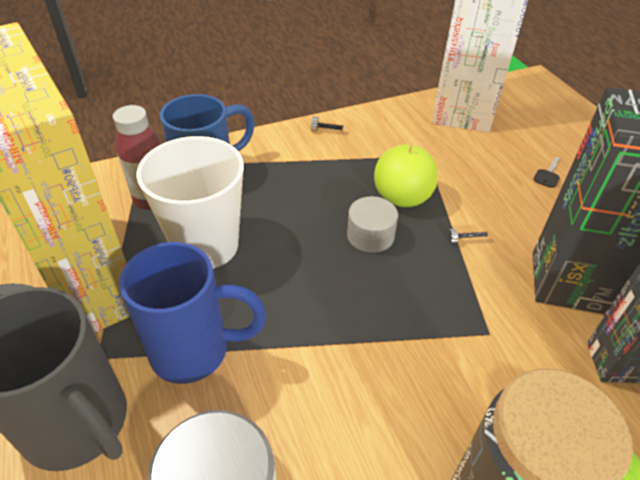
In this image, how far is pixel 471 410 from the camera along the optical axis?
43.7 centimetres

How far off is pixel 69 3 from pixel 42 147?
3030mm

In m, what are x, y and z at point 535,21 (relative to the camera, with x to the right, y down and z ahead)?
(1.117, -1.132, 2.842)

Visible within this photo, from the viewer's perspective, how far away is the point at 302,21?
2795mm

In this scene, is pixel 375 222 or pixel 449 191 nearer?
pixel 375 222

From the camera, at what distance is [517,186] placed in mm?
626

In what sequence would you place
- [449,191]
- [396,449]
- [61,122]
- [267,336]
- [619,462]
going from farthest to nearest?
[449,191]
[267,336]
[396,449]
[61,122]
[619,462]

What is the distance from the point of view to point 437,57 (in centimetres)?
256.4

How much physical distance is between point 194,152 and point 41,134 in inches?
7.28

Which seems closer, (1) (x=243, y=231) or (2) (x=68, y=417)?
(2) (x=68, y=417)

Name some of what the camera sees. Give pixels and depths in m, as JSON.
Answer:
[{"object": "mug", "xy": [189, 326], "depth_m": 0.396}, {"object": "box", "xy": [54, 187], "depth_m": 0.370}]

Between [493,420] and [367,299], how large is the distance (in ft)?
0.734

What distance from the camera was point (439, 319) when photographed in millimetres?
496

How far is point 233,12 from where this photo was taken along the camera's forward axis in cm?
285.1

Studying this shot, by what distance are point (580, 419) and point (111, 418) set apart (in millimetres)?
313

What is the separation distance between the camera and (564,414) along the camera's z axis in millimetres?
286

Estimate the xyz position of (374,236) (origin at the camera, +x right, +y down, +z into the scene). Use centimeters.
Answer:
(5.3, -0.3, 53.2)

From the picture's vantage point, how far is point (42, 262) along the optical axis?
0.403 m
